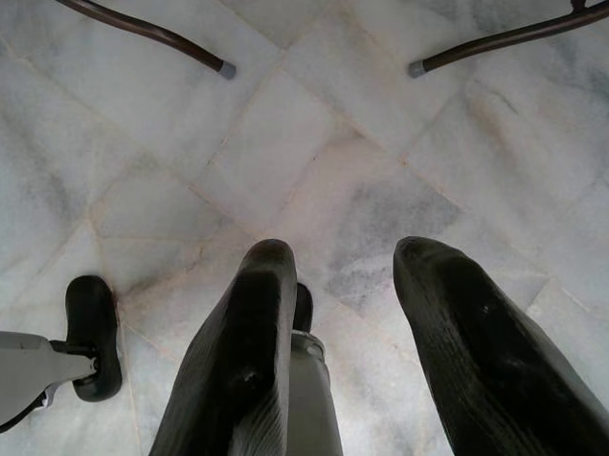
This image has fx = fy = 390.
* **the marble floor @ (x=286, y=142) distance from lens:** 65.8 cm
* **pixel (x=71, y=150) observed depth:** 65.7 cm
* **camera depth of pixel (x=349, y=223):** 64.6 cm
* **pixel (x=455, y=194) distance from lens:** 65.2 cm
* **pixel (x=175, y=91) observed depth:** 66.7 cm
* **pixel (x=220, y=257) depth value:** 63.9 cm
